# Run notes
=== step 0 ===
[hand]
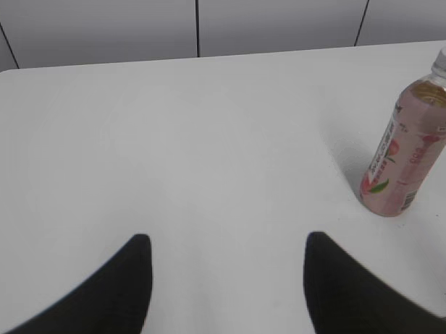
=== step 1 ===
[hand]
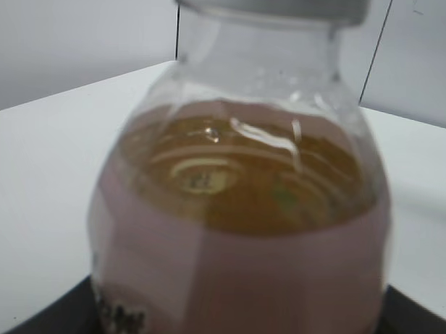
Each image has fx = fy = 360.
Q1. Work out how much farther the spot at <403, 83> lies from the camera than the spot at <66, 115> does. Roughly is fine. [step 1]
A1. Just about 12 centimetres.

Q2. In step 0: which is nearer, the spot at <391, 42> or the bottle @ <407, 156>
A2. The bottle @ <407, 156> is nearer the lens.

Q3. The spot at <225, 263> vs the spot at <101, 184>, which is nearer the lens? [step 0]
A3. The spot at <225, 263> is closest.

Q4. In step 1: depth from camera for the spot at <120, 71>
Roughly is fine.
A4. The camera is 68 centimetres from the spot at <120, 71>.

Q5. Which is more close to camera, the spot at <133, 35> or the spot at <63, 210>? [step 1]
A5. The spot at <63, 210> is the nearer one.

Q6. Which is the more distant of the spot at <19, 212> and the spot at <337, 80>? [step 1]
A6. The spot at <337, 80> is further away.

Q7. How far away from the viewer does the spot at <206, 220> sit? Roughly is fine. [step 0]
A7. 44 centimetres.

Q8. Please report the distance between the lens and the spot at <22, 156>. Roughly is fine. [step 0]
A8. Roughly 52 centimetres from the viewpoint.

